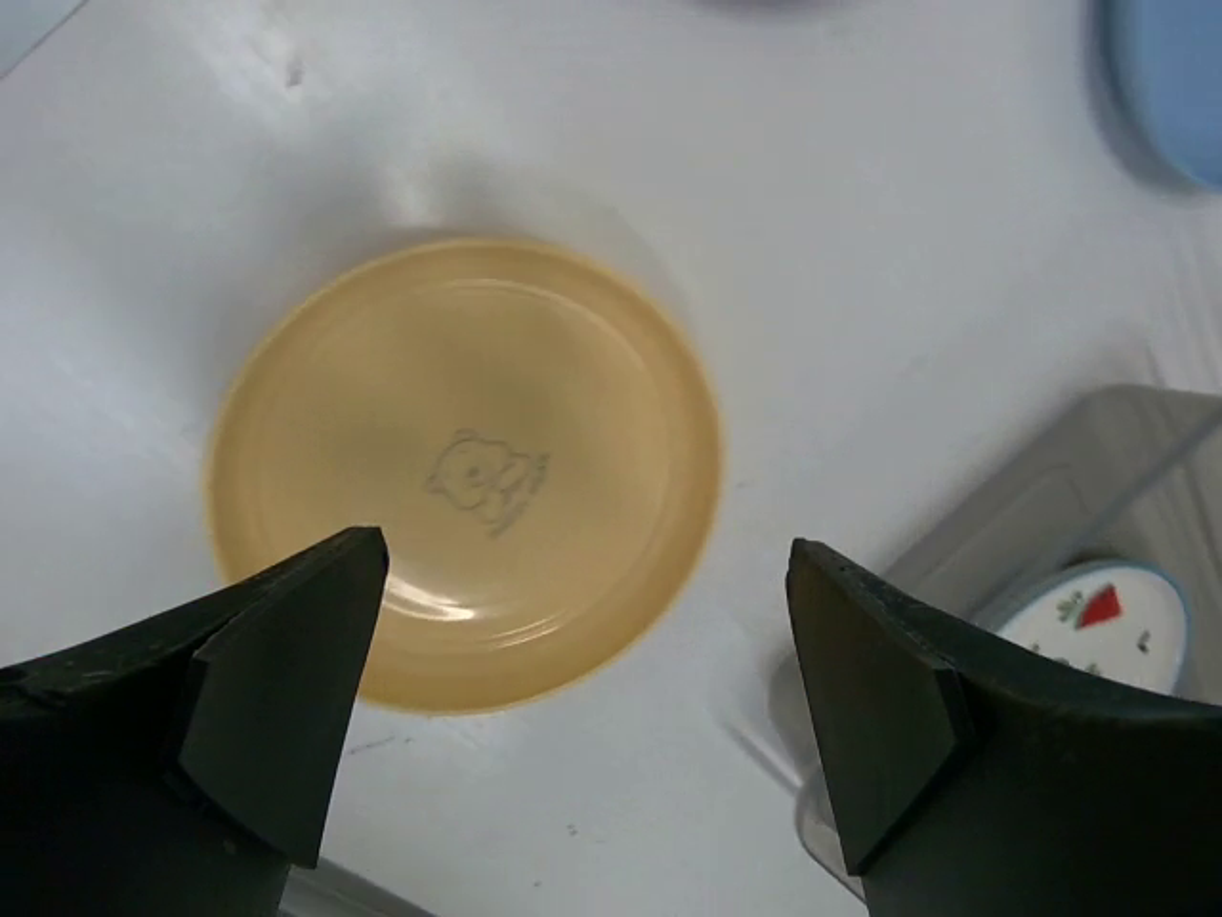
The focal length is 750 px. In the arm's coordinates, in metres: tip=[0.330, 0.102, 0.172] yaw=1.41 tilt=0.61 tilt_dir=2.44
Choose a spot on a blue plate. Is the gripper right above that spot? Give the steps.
Blue plate: pixel (1165, 42)
Spot straight below the gripper: (459, 369)
Offset right in the image ≈ 0.318 m
Offset up in the image ≈ 0.126 m
Image right, in the arm's axes = (cos(yaw), sin(yaw)) = (cos(1.41), sin(1.41)) = (0.160, 0.987)
Image up, in the arm's axes = (-sin(yaw), cos(yaw)) = (-0.987, 0.160)
Move = offset right × image right + offset up × image up = 0.318 × (0.160, 0.987) + 0.126 × (-0.987, 0.160) = (-0.073, 0.334) m
Target = tip + move = (0.330, 0.102) + (-0.073, 0.334) = (0.257, 0.436) m
Distance to move = √((-0.073)² + 0.334²) = 0.342 m
Lined up (within 0.02 m)? 0.342 ≥ 0.02, so no
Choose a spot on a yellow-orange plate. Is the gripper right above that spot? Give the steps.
Yellow-orange plate: pixel (482, 400)
Spot straight below the gripper: (459, 369)
Offset right in the image ≈ 0.007 m
Offset up in the image ≈ -0.013 m
Image right, in the arm's axes = (cos(yaw), sin(yaw)) = (cos(1.41), sin(1.41)) = (0.160, 0.987)
Image up, in the arm's axes = (-sin(yaw), cos(yaw)) = (-0.987, 0.160)
Move = offset right × image right + offset up × image up = 0.007 × (0.160, 0.987) + (-0.013) × (-0.987, 0.160) = (0.014, 0.005) m
Target = tip + move = (0.330, 0.102) + (0.014, 0.005) = (0.344, 0.107) m
Distance to move = √(0.014² + 0.005²) = 0.015 m
Lined up (within 0.02 m)? 0.015 < 0.02, so yes
